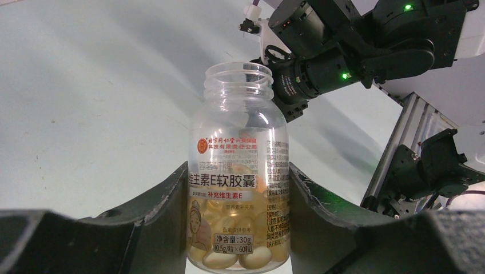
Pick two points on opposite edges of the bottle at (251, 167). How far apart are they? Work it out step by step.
Physical size ≈ 4.7 cm
Opposite edges: (188, 169), (288, 167)
Apparent size = √((288 - 188)² + (169 - 167)²) = 100 px
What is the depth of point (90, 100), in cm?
39.0
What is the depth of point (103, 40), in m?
0.46
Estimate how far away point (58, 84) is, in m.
0.39
